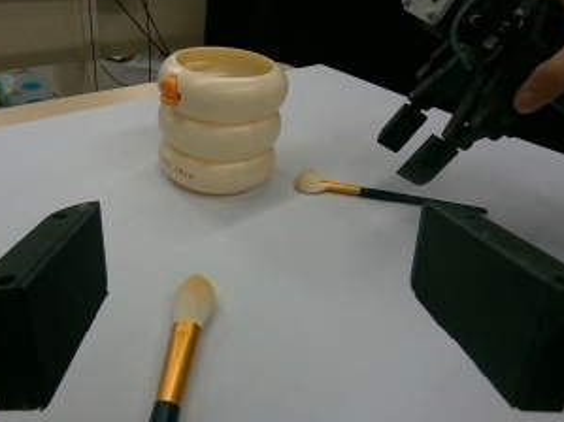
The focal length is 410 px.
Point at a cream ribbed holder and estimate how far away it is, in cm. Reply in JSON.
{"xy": [221, 83], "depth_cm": 28.9}
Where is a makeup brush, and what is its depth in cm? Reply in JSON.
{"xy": [195, 304], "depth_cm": 23.3}
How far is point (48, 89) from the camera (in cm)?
215.7
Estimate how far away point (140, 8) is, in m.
1.57
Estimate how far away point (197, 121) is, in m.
0.31
